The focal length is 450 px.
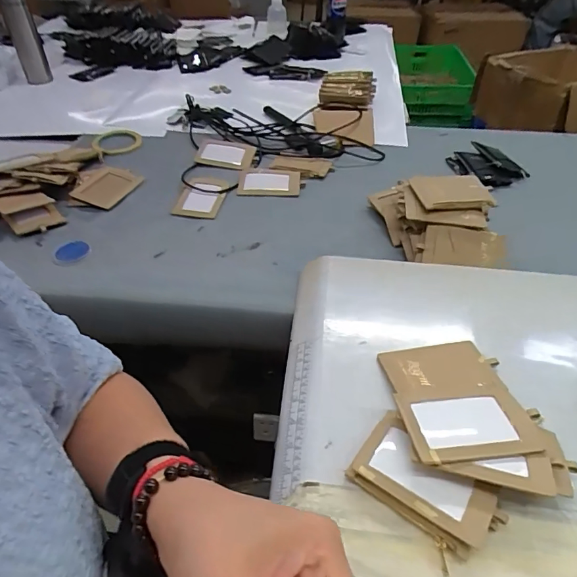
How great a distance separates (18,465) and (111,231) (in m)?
0.493

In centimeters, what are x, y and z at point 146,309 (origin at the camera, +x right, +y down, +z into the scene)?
(-18.9, 2.8, 60.1)

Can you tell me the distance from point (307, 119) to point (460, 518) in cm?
79.1

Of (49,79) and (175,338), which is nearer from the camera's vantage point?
(175,338)

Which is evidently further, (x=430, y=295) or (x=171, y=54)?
(x=171, y=54)

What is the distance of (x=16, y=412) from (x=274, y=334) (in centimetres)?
37.7

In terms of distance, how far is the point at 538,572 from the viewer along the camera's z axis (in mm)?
347

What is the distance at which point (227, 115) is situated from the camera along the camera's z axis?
0.949 metres

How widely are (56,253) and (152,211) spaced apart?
0.513 feet

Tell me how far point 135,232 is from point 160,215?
0.174 ft

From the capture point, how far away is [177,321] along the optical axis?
2.004ft

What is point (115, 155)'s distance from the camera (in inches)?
33.21

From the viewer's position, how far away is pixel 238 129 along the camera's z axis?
924 millimetres

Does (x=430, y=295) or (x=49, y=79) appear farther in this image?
(x=49, y=79)

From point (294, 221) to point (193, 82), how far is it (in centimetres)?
61.0

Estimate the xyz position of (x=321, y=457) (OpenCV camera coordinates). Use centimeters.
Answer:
(3.0, 15.5, 41.1)

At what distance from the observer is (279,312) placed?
58.7 centimetres

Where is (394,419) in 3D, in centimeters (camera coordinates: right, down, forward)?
(9.9, 12.3, 42.1)

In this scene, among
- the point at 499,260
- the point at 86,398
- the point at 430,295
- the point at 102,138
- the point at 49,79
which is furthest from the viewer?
the point at 49,79

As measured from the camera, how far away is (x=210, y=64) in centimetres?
113.6

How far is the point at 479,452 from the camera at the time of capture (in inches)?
14.48

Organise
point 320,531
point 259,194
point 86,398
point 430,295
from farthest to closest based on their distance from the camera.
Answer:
1. point 259,194
2. point 430,295
3. point 86,398
4. point 320,531

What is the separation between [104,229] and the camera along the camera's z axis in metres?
0.687
